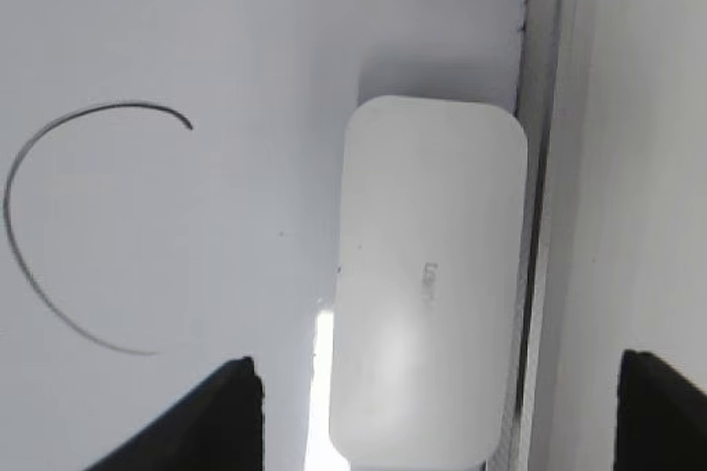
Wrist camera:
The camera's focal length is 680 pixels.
**Question:** My fingers need to get to the rail located at (x=539, y=160). Left or right, up or down, forward or back, by how much each? Roughly is fine. Reply in plain English.
**Answer:** Expressed in the hand's own frame, the displacement to the rail located at (x=539, y=160) is 39mm right, 4mm up and 137mm forward.

